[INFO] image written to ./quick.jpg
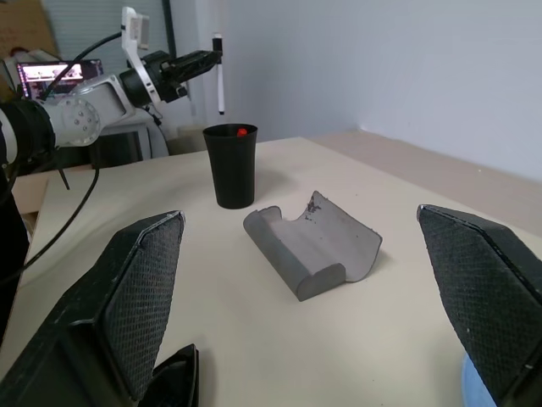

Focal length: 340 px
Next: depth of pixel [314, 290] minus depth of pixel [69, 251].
-7.6 cm.
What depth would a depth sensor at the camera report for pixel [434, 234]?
9.1 cm.
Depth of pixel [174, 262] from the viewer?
9.1 cm.
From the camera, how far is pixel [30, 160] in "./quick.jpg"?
37.8 cm.
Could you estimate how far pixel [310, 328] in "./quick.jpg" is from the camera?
29.5 cm.
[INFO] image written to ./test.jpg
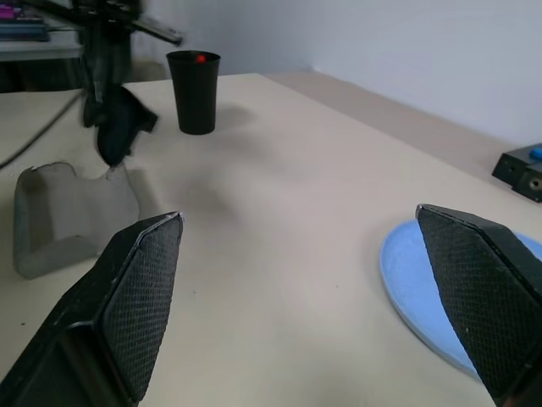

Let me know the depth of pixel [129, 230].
7.8 cm.
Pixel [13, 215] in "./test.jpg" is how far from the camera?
34.3 cm.
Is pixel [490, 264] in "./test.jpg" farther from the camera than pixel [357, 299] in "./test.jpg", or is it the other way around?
Pixel [357, 299] in "./test.jpg".
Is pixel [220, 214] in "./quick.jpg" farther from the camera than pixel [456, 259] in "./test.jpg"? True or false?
True.
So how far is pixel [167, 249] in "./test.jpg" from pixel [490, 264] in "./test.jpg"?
7.4 cm.
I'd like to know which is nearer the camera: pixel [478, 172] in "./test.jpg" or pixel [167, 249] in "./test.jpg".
Pixel [167, 249] in "./test.jpg".
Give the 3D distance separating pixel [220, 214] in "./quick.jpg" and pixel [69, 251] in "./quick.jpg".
20.0 cm.
